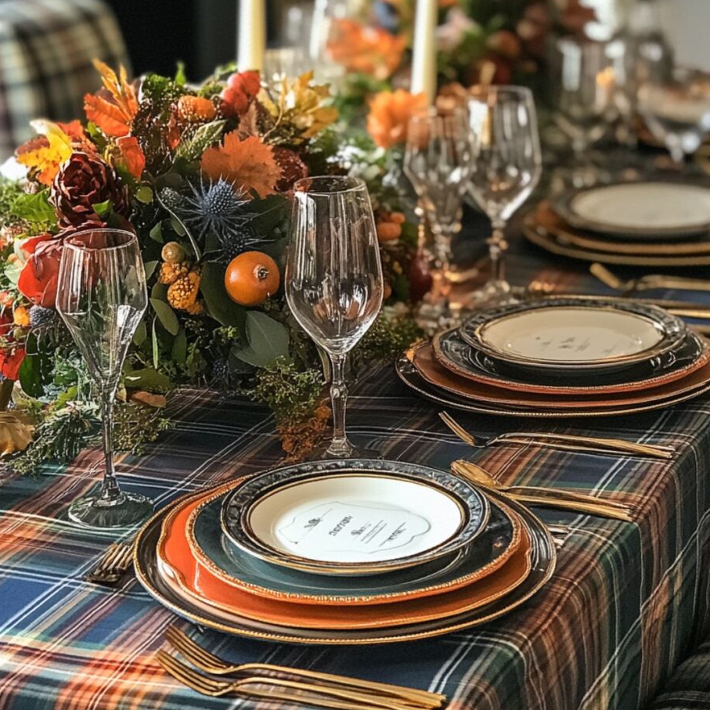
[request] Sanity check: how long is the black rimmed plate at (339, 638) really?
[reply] About 0.29 m.
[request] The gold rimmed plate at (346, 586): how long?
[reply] About 0.25 m.
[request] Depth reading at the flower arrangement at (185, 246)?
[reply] About 1.88 m.
